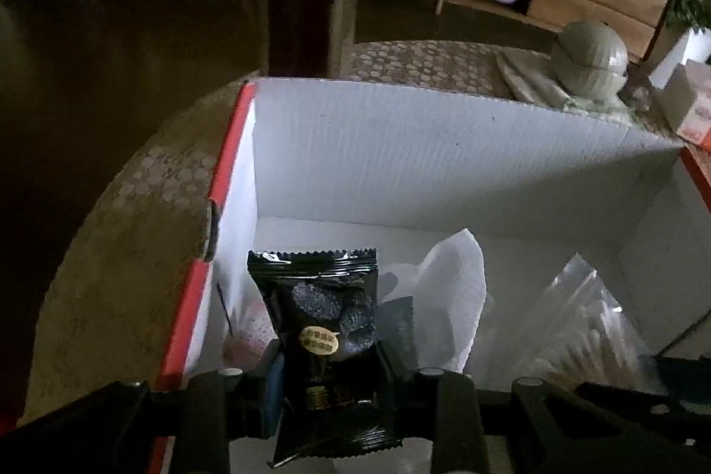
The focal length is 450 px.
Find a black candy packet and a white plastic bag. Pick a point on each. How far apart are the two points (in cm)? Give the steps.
Black candy packet: at (319, 296), depth: about 15.2 cm
White plastic bag: at (447, 286), depth: about 20.8 cm
Difference in the image plane: about 5.9 cm
Depth difference = 20.8 - 15.2 = 5.6 cm
Total distance = sqrt(difference in the image plane^2 + depth difference^2) = sqrt(5.9^2 + 5.6^2) = 8.1 cm
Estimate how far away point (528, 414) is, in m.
0.076
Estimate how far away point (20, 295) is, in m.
0.845
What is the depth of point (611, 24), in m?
1.275
